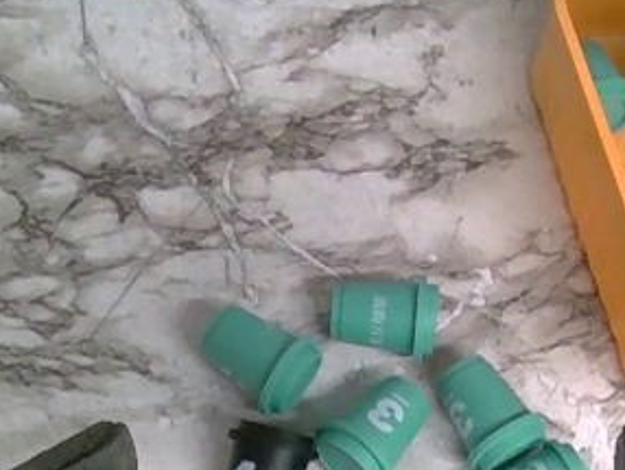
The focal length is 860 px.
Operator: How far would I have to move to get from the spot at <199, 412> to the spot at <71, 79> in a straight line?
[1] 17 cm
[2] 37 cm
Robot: 1
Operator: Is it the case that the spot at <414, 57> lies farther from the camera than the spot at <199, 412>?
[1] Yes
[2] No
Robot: 1
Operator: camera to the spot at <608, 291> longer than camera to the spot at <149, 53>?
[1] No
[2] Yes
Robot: 1
